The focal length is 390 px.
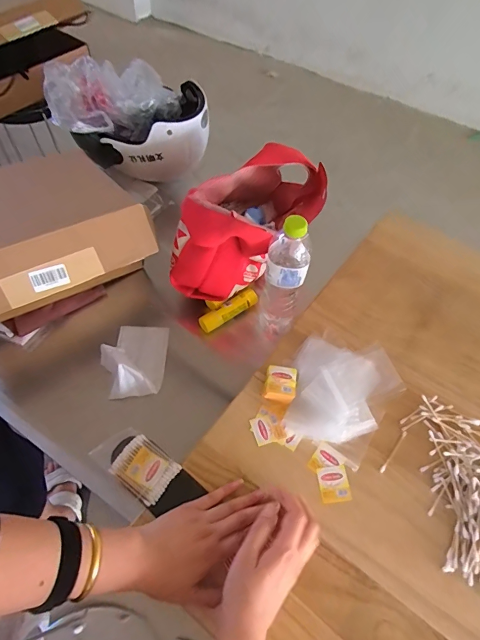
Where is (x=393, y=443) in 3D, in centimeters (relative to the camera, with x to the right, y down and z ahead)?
(21.2, 17.1, 54.0)

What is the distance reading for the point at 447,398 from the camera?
586 mm

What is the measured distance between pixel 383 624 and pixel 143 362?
474 millimetres

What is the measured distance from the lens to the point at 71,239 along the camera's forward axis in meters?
0.58

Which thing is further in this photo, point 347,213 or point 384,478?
point 347,213

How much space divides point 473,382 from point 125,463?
1.740 feet

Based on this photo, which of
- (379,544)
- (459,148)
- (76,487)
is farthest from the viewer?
(459,148)

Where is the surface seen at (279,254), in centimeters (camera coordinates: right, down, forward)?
(6.2, -10.3, 61.2)

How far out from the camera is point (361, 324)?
2.159 ft

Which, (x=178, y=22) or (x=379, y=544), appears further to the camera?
(x=178, y=22)

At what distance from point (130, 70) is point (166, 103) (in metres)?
0.09

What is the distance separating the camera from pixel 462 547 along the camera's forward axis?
0.47m

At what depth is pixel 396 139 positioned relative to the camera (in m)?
1.94

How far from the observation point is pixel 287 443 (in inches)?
21.06

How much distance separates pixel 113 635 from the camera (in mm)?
817

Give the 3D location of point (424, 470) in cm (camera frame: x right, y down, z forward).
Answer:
(24.6, 20.1, 52.1)

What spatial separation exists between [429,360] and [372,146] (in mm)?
1701

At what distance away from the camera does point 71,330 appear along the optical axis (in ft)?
2.32

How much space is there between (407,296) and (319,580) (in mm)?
468

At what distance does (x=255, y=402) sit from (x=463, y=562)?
1.015 ft

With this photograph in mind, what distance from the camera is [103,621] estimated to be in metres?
0.82

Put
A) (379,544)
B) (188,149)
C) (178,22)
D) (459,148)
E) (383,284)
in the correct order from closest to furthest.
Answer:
(379,544)
(383,284)
(188,149)
(459,148)
(178,22)

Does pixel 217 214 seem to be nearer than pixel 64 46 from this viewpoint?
Yes
